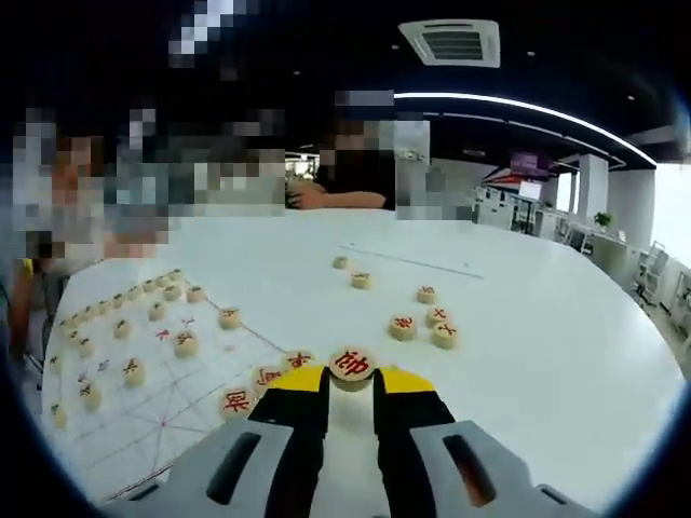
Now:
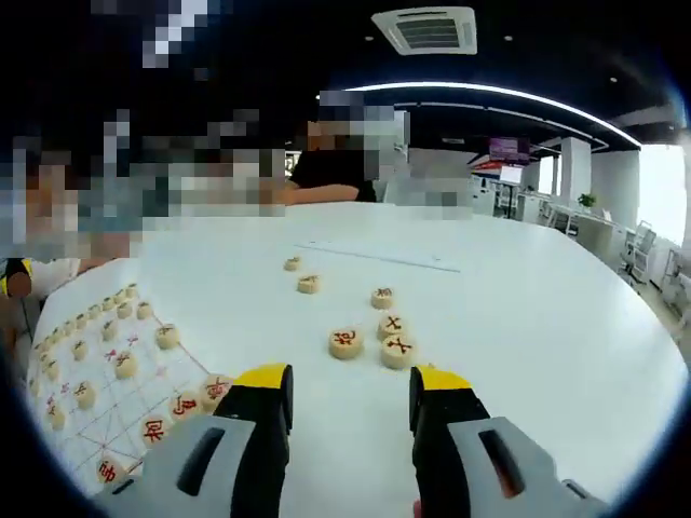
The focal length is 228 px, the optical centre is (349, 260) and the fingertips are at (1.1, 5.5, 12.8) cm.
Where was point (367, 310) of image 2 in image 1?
[414, 303]
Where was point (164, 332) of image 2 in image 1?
[229, 315]
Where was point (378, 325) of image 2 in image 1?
[426, 315]
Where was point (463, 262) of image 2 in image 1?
[489, 271]
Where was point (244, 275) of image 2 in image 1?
[295, 270]
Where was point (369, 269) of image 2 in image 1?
[410, 271]
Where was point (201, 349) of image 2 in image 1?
[270, 331]
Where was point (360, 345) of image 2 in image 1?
[415, 330]
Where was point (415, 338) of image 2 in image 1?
[457, 325]
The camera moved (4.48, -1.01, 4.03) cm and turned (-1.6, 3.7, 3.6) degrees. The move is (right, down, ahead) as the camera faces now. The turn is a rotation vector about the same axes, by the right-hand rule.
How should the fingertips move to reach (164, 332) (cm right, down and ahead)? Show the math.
Same point in image 1: (229, 315)
Lens distortion: too large to triangulate
Estimated depth ~ 15.3 cm
Right of the camera ~ -17.4 cm
Down from the camera ~ 6.8 cm
From the fingertips = (right, down, depth) - fingertips = (-17.4, 6.8, 15.3) - (1.1, 5.5, 12.8) = (-18.5, 1.3, 2.5) cm
Between the fingers? no
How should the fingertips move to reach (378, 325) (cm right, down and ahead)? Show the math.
Same point in image 1: (426, 315)
Lens distortion: too large to triangulate
Estimated depth ~ 18.8 cm
Right of the camera = (x - centre x) * depth / focal length = (378 - 349) * 18.8 / 228 = 2.4 cm
Down from the camera = (y - centre y) * depth / focal length = (325 - 260) * 18.8 / 228 = 5.4 cm
From the fingertips = (right, down, depth) - fingertips = (2.4, 5.4, 18.8) - (1.1, 5.5, 12.8) = (1.3, -0.1, 6.0) cm
Between the fingers? no
